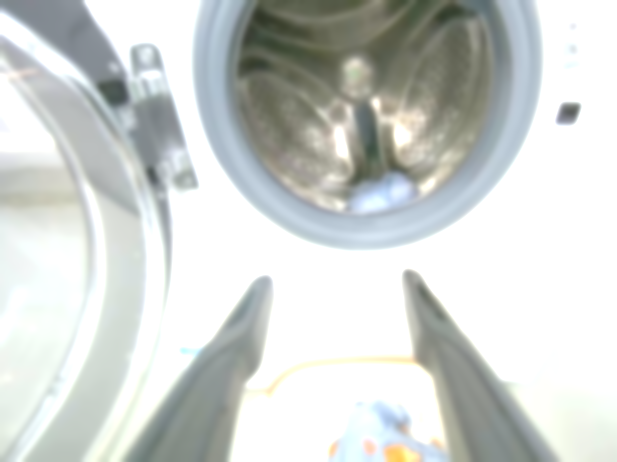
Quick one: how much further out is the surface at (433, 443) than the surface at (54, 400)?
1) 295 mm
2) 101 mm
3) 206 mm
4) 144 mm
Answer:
3
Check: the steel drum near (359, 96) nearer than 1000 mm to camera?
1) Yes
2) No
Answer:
1
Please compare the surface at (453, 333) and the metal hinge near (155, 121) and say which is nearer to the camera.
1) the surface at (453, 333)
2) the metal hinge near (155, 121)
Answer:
1
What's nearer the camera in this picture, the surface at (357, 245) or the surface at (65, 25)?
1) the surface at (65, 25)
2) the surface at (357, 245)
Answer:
1
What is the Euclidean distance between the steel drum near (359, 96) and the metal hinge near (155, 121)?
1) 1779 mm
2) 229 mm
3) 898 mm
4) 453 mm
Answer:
4
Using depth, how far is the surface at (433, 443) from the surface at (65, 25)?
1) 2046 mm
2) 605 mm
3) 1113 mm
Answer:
2
